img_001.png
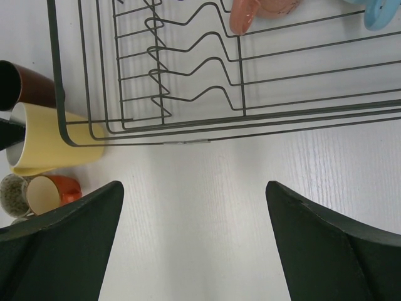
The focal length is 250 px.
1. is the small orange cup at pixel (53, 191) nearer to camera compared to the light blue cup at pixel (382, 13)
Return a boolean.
False
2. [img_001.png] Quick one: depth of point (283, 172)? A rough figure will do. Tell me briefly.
31 cm or so.
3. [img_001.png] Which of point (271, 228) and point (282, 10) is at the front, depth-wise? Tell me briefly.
Point (282, 10) is in front.
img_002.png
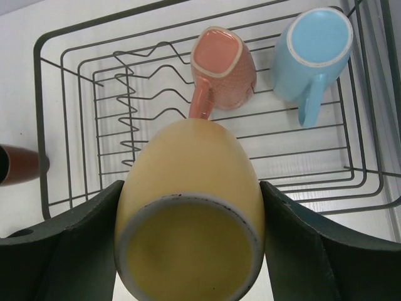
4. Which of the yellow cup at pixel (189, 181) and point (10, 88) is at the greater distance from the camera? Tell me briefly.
Point (10, 88) sits farther back.
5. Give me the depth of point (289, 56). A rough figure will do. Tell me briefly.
Roughly 24 cm.
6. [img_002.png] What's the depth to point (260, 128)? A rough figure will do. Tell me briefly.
Around 36 cm.
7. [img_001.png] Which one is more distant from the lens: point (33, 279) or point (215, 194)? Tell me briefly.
Point (215, 194) lies farther out.
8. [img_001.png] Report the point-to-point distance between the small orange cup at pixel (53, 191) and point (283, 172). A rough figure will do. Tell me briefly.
About 32 cm.
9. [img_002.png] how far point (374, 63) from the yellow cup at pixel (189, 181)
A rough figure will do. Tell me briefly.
Straight line: 36 cm.
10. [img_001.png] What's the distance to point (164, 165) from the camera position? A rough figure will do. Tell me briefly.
36 cm, roughly.
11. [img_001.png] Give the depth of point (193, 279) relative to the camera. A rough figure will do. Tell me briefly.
I'd say 36 cm.
